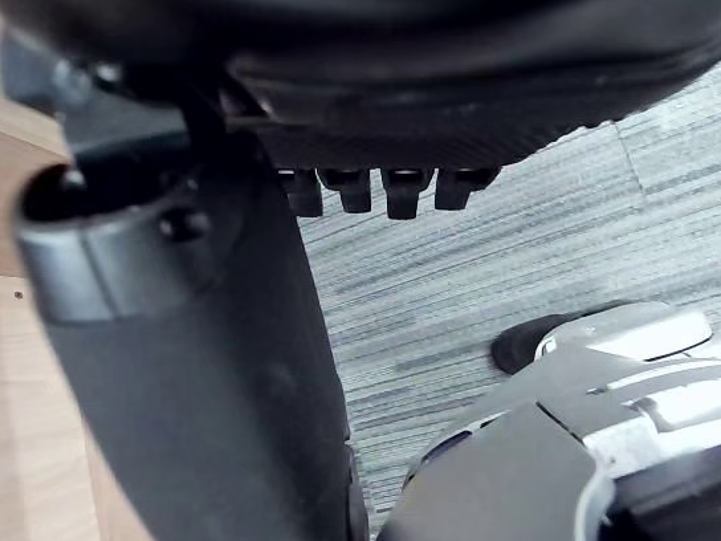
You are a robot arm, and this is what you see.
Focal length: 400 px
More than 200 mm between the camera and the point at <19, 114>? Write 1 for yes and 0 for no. 1
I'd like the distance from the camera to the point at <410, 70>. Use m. 0.047 m
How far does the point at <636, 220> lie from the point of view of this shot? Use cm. 50.9 cm
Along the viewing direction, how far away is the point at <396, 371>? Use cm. 60.4 cm
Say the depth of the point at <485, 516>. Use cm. 8.8 cm
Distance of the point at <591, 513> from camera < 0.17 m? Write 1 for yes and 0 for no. 1
